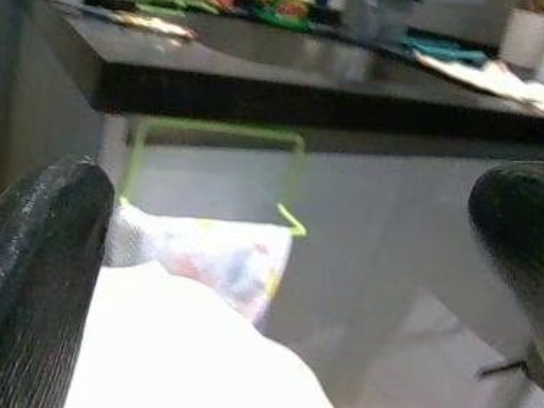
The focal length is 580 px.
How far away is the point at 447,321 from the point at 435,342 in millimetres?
39

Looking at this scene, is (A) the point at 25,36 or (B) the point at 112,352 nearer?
(B) the point at 112,352

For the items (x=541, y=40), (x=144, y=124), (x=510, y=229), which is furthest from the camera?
(x=541, y=40)

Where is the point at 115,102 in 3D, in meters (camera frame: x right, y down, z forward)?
(-0.132, -0.085, 0.472)

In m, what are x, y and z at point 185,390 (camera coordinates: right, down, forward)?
(-0.039, 0.080, 0.259)

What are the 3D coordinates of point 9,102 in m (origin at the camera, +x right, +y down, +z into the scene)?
(-0.455, -0.174, 0.962)

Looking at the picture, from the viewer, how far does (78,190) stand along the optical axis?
86mm

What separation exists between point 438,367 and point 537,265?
36.46 inches

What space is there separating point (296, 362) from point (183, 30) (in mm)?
435

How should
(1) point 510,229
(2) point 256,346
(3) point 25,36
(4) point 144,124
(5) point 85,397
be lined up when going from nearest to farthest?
(1) point 510,229 → (5) point 85,397 → (2) point 256,346 → (4) point 144,124 → (3) point 25,36

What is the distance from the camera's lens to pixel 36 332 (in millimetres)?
69

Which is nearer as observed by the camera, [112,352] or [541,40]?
[112,352]

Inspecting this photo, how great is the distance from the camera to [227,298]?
1.733ft

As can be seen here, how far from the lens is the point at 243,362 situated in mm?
290

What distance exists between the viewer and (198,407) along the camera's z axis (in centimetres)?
25.8

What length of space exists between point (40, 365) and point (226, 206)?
0.519 m

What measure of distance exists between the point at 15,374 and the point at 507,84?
1.021m

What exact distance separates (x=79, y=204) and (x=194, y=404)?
19.2 centimetres

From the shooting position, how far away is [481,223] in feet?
0.336

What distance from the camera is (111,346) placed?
0.252m

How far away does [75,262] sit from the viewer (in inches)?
3.29

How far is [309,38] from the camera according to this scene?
999 millimetres

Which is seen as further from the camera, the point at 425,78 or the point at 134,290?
the point at 425,78
